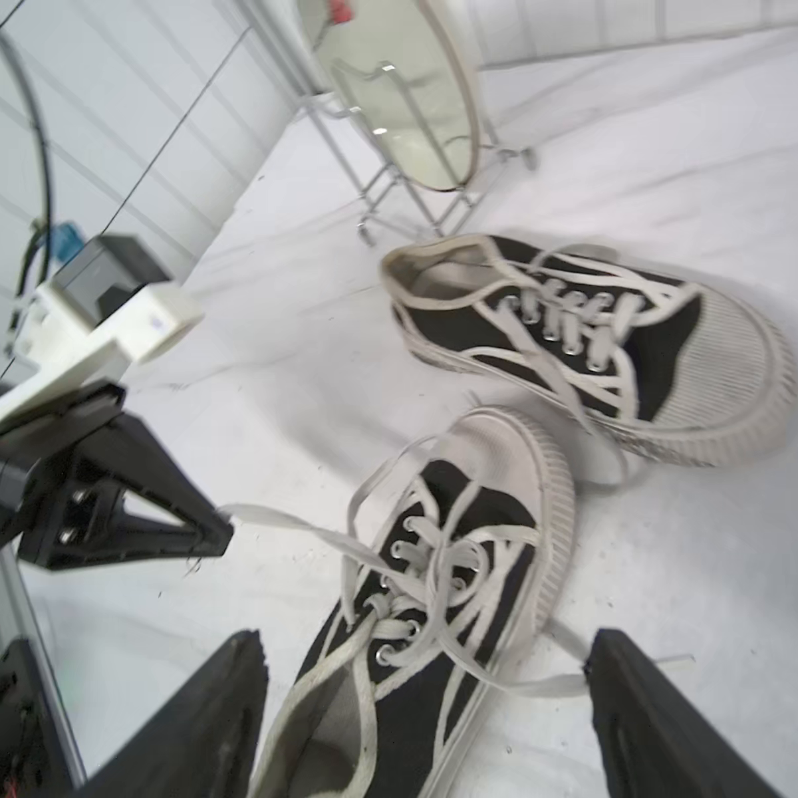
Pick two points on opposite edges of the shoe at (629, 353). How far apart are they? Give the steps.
Real size ≈ 23.4 cm
Opposite edges: (382, 261), (789, 414)
Size in the image = √((789 − 382)² + (414 − 261)²) = 435 px
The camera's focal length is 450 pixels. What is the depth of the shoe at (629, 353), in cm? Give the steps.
Depth = focal length × real size / size in the image = 450 × 23.4 / 435 = 24.2 cm
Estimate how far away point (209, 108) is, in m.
0.624
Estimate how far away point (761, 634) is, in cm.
19.8
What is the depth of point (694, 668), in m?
0.204
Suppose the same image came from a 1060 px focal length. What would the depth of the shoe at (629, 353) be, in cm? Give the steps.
Depth = focal length × real size / size in the image = 1060 × 23.4 / 435 = 57.0 cm
